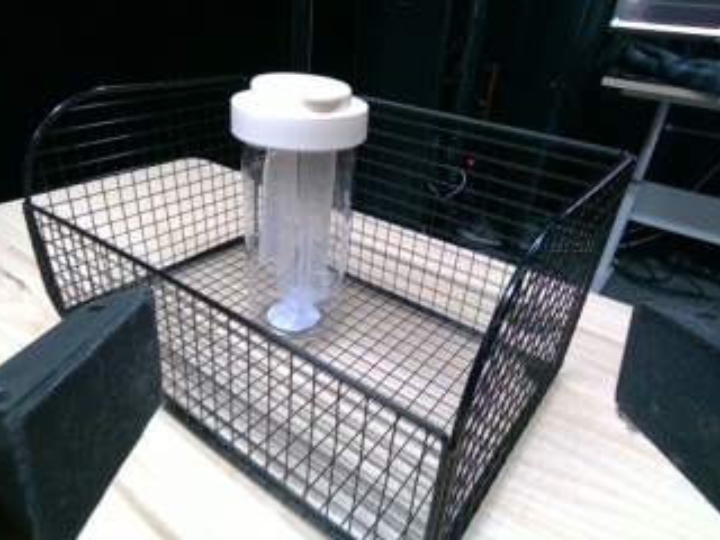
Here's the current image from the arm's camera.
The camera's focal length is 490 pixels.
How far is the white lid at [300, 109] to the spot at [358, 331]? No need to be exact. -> ~18 cm
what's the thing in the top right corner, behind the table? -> it's a light grey metal stand or desk with shelves and some dark fabric on it.
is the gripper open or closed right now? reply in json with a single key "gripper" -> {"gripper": "open"}
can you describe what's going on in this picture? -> a clear bottle with a white top is standing inside a black wire basket on a light wooden table. two dark gripper fingers show at the left and right edges, and the background is mostly dark with a grey shelf unit and some cables on the right.
